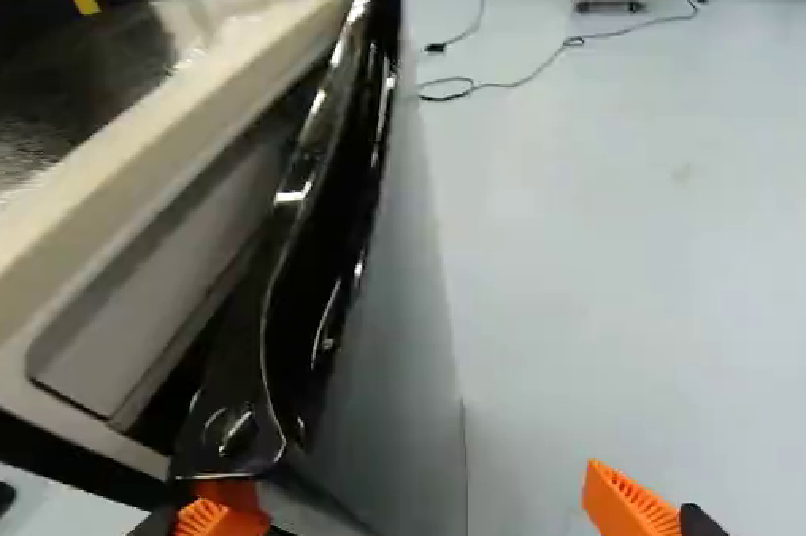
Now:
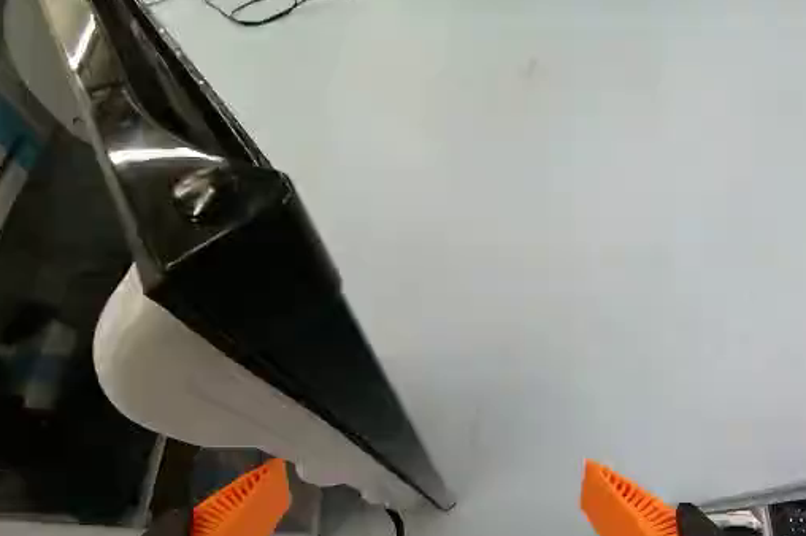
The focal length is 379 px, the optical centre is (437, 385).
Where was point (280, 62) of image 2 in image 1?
[449, 134]
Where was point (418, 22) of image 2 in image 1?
[580, 117]
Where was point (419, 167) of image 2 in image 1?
[560, 243]
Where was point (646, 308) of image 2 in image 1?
[787, 429]
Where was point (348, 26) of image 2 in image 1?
[515, 112]
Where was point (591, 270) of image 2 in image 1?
[727, 375]
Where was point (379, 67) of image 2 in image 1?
[538, 150]
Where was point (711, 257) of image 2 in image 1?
out of view
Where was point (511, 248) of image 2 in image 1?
[642, 335]
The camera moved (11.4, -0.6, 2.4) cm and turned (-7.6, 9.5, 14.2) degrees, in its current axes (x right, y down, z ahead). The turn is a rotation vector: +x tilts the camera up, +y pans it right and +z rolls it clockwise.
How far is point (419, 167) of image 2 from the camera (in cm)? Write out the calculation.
Match in image 1: (560, 243)
Lens distortion: small
Without the rotation = (560, 243) rotated by (7.6, -9.5, -14.2) degrees = (454, 169)
Parallax in x = 454 - 419 = 35 px
Pixels from centre = 454 - 437 = 17 px
Depth = (focal length * move right - pixels from centre * move ahead) / parallax = (379 * 11.4 - 17 * 2.4) / 35 = (4320.6 - 40.8) / 35 = 4279.8 / 35 = 122.3 cm
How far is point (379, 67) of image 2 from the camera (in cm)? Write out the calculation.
Match in image 1: (538, 150)
Lens distortion: small
Without the rotation = (538, 150) rotated by (7.6, -9.5, -14.2) degrees = (409, 67)
Parallax in x = 409 - 379 = 30 px
Pixels from centre = 409 - 437 = -28 px
Depth = (focal length * move right - pixels from centre * move ahead) / parallax = (379 * 11.4 - (-28) * 2.4) / 30 = (4320.6 - (-67.2)) / 30 = 4387.8 / 30 = 146.3 cm
